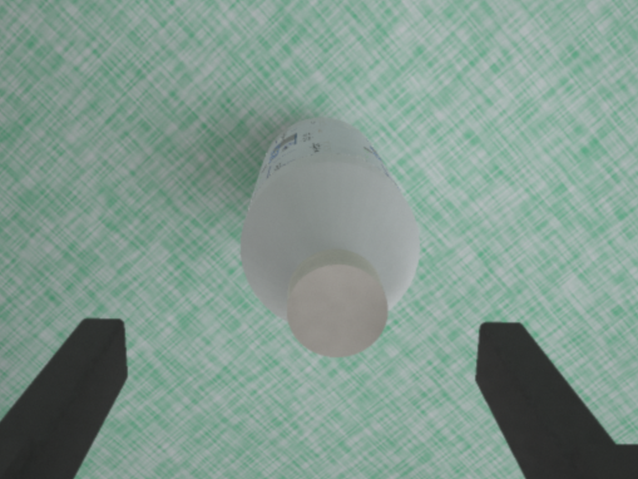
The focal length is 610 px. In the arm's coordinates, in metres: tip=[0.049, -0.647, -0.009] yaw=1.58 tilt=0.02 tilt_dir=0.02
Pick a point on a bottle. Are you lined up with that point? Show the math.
Bottle: pixel (327, 230)
Going straight down, the gripper lands at: (301, 342)
Offset right in the picture ≈ 0.008 m
Offset up in the picture ≈ 0.028 m
Picture right, in the arm's axes = (cos(yaw), sin(yaw)) = (cos(1.58), sin(1.58)) = (-0.009, 1.000)
Picture up, in the arm's axes = (-sin(yaw), cos(yaw)) = (-1.000, -0.009)
Move = offset right × picture right + offset up × picture up = 0.008 × (-0.009, 1.000) + 0.028 × (-1.000, -0.009) = (-0.028, 0.008) m
Goal = tip + move = (0.049, -0.647) + (-0.028, 0.008) = (0.021, -0.639) m
Length of the move = √((-0.028)² + 0.008²) = 0.029 m
Lined up (within 0.02 m)? 0.029 ≥ 0.02, so no
